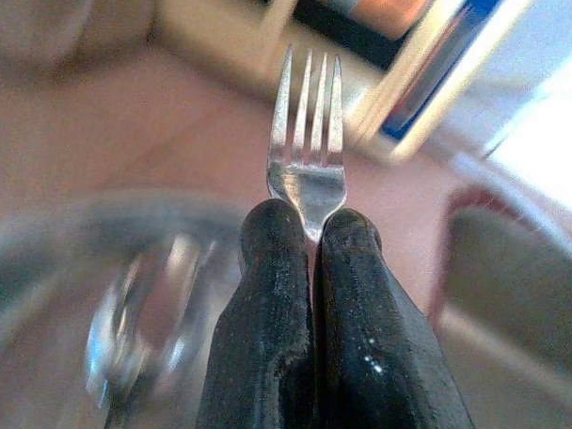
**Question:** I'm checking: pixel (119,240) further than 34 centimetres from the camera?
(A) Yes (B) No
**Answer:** B

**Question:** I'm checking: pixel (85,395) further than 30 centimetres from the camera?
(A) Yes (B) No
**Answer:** B

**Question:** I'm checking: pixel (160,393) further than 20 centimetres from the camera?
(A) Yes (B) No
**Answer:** B

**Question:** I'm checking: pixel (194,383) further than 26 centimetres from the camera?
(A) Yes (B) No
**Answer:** B

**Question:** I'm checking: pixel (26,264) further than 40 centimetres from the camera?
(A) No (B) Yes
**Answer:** A

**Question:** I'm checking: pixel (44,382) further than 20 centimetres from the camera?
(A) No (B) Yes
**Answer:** A

